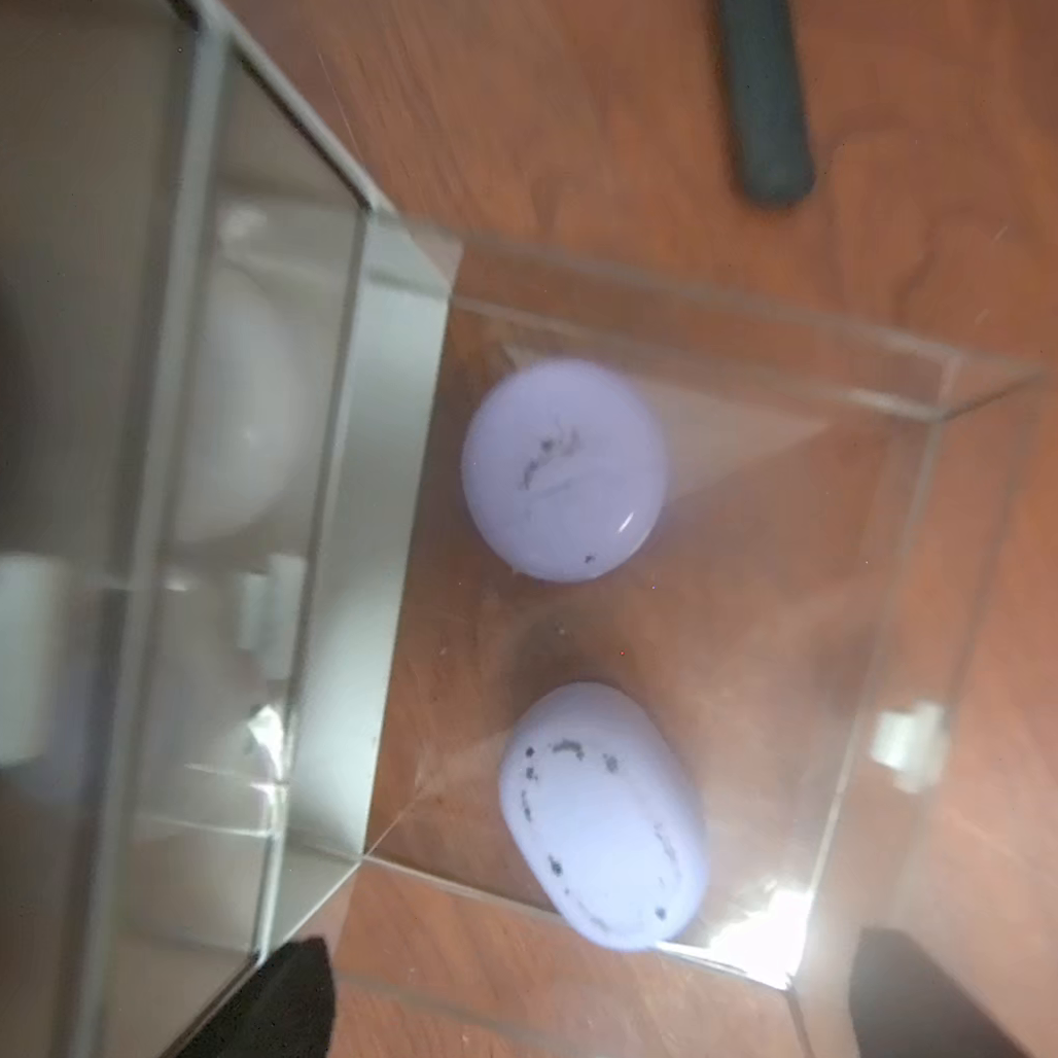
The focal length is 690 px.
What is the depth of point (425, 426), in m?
0.189
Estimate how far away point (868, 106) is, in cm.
17.2
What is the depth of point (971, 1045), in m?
0.070
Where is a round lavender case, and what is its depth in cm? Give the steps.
Pixel: (567, 447)
Edges: (462, 470), (667, 470)
Size in the image = 667 - 462 = 205 px
Physical size ≈ 4.9 cm
Distance = focal length * physical size / size in the image = 690 * 4.9 / 205 = 16.5 cm
